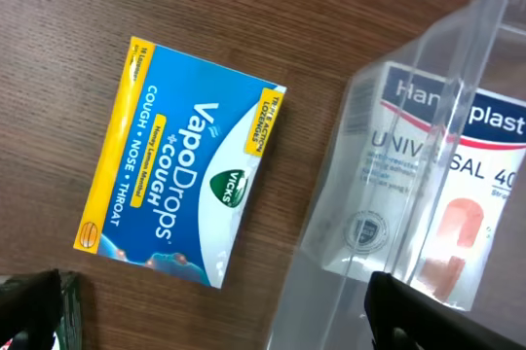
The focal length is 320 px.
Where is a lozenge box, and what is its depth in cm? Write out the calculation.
Location: (194, 113)
Edge pixels: (151, 267), (208, 62)
Apparent size = √((208 − 151)² + (267 − 62)²) = 213 px
True size ≈ 10.8 cm
Distance = focal length × true size ÷ apparent size = 320 × 10.8 ÷ 213 = 16.2 cm
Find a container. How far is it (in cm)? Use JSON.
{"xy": [369, 229], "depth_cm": 15.3}
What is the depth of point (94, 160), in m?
0.184
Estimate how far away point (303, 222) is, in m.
0.196
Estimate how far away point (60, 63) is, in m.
0.178
